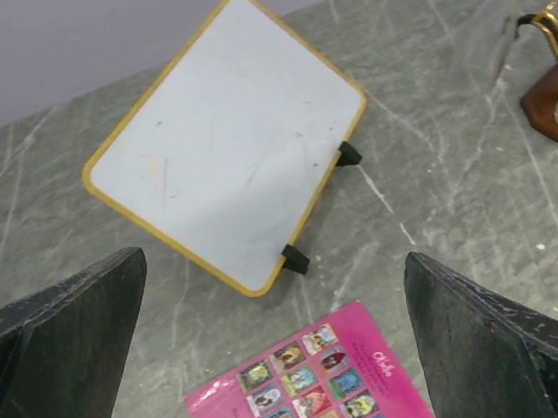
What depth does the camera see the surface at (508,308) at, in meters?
0.097 meters from the camera.
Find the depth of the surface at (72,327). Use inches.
I'd estimate 3.9 inches.
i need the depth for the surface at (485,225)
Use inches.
Estimated at 20.4 inches.
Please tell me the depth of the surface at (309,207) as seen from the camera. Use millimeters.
516 millimeters.
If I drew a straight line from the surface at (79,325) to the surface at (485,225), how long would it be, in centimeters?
I'd say 49.7 centimeters.
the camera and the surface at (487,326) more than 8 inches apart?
Nope.
